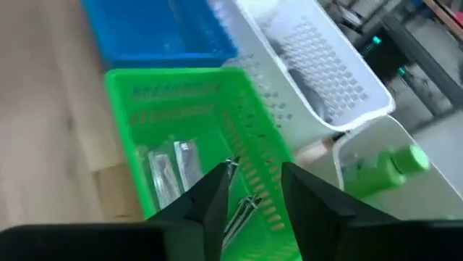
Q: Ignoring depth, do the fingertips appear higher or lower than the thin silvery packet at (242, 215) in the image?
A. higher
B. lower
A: A
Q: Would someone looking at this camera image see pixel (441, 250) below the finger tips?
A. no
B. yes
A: B
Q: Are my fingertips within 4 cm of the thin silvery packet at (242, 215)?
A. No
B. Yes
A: A
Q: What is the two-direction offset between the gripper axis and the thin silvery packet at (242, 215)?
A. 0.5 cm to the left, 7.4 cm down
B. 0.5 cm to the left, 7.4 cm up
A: A
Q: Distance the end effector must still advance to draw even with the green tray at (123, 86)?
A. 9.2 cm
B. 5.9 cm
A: B
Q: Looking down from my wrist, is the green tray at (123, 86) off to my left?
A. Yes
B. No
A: A
